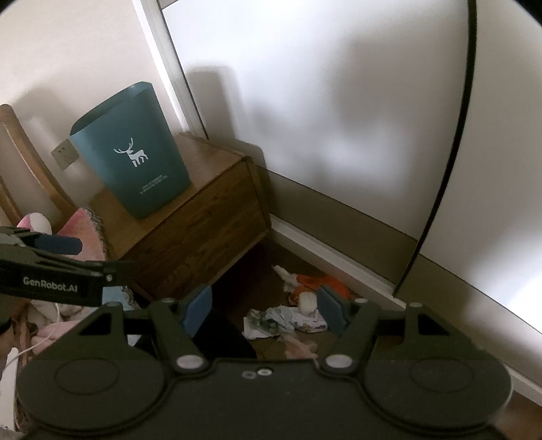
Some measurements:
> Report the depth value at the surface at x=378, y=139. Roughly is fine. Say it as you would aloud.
Seventy-one centimetres.
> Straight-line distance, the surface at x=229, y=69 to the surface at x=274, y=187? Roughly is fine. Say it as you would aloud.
Sixty-three centimetres.
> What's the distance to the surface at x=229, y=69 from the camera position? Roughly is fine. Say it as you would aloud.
Ninety centimetres.
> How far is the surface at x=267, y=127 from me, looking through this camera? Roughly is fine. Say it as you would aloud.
One hundred three centimetres.
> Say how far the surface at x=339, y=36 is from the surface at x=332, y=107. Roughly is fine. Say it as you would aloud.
Twenty-five centimetres.
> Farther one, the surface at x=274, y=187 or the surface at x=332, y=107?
The surface at x=274, y=187.
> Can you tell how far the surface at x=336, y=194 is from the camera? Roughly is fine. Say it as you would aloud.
One hundred four centimetres.
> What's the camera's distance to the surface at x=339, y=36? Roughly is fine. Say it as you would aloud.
Fifty-three centimetres.
